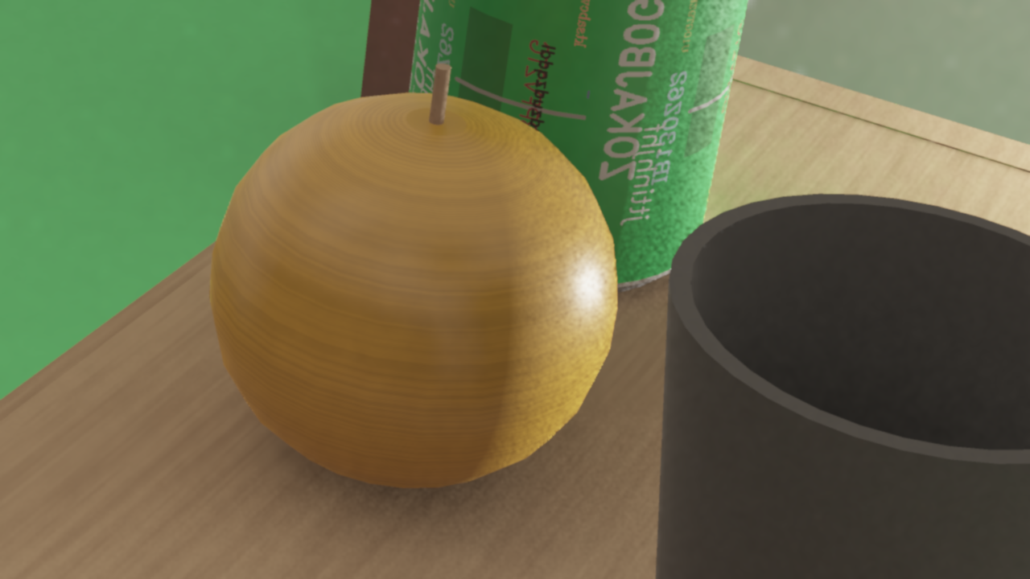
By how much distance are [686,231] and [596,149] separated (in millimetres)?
36

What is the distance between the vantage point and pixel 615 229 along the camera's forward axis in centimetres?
45.7

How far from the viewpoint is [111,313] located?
284.3 cm

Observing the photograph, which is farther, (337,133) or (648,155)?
(648,155)

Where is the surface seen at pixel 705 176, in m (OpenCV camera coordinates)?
(0.039, -0.023, 0.470)

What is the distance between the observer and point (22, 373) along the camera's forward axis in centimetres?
270.0

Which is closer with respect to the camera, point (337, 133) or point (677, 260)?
point (677, 260)

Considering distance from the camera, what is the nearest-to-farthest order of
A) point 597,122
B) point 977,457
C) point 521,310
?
1. point 977,457
2. point 521,310
3. point 597,122

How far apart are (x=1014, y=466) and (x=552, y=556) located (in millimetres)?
123

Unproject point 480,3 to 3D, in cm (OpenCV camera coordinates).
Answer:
(-0.7, -5.5, 43.9)

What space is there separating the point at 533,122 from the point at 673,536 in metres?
0.143

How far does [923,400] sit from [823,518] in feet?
0.207

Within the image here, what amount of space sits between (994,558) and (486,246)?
4.19 inches

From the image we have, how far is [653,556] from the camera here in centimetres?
39.4

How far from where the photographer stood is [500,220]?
14.47 inches

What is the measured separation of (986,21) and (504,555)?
9.519 feet

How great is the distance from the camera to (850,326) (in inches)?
13.66

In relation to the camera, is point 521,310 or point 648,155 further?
point 648,155

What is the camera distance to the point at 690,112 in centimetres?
45.2

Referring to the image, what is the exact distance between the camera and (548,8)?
0.432m

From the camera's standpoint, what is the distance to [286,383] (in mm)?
372

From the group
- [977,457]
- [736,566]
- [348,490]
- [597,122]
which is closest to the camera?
[977,457]

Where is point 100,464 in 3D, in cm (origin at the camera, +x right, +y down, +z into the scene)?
(-7.2, 3.0, 39.5)
